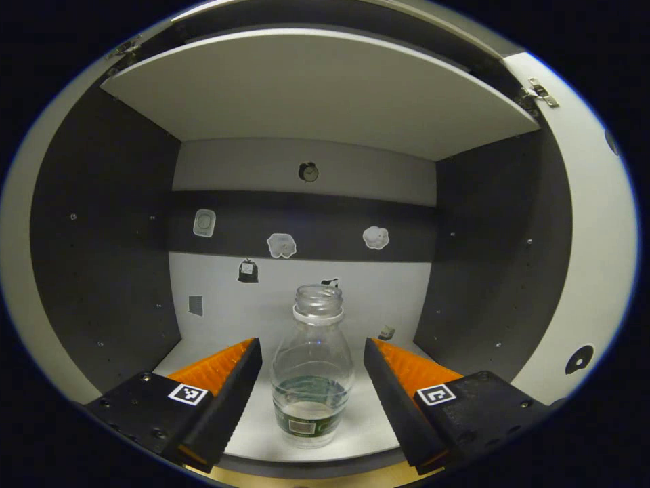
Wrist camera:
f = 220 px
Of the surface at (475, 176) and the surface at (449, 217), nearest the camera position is the surface at (475, 176).
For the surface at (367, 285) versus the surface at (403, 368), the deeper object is the surface at (367, 285).
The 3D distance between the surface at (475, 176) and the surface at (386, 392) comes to 33.8 centimeters.
